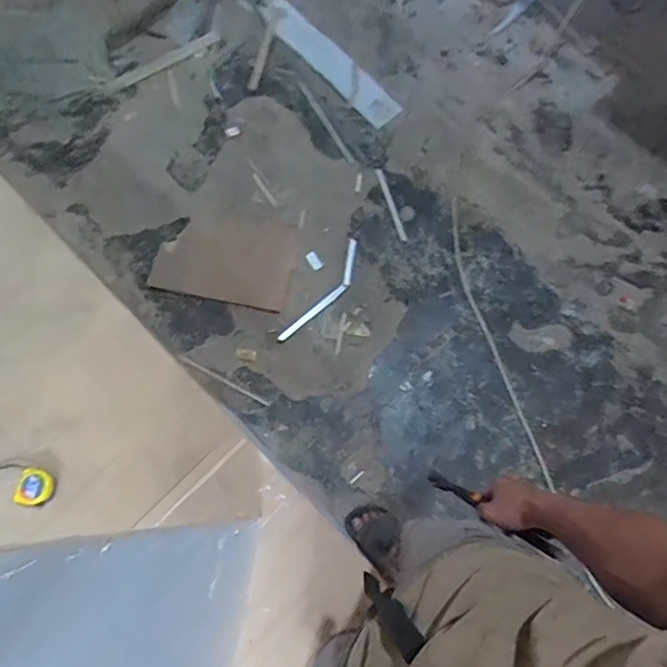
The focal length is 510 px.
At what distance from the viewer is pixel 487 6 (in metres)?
1.765

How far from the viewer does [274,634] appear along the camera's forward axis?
961 millimetres

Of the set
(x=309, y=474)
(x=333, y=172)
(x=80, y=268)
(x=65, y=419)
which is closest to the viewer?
(x=65, y=419)

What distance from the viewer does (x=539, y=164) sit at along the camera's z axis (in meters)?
1.646

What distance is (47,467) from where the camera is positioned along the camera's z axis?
3.419 feet

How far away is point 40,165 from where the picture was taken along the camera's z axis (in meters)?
1.679

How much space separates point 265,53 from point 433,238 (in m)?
0.886

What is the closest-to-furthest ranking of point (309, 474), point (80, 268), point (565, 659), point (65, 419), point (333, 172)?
point (565, 659), point (65, 419), point (80, 268), point (309, 474), point (333, 172)

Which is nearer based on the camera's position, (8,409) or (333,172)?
(8,409)

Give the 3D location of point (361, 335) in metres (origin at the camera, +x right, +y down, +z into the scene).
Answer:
(0.082, 0.006, 1.513)

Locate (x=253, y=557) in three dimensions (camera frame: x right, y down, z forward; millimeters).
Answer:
(-153, 431, 986)

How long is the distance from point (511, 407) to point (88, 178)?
1.507m

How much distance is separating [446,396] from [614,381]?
45.3 cm

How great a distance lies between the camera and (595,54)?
1.600m

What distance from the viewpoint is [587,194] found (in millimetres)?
1563

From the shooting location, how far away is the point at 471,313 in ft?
4.924

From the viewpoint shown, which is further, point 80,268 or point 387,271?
point 387,271

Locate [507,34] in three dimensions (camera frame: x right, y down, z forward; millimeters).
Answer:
(639, -1098, 1886)

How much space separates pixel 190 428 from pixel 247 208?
34.00 inches

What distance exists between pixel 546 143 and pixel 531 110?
0.367ft

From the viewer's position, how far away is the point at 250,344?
149.3 cm

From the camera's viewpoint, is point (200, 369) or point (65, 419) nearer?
point (65, 419)

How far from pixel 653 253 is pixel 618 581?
1.311 meters
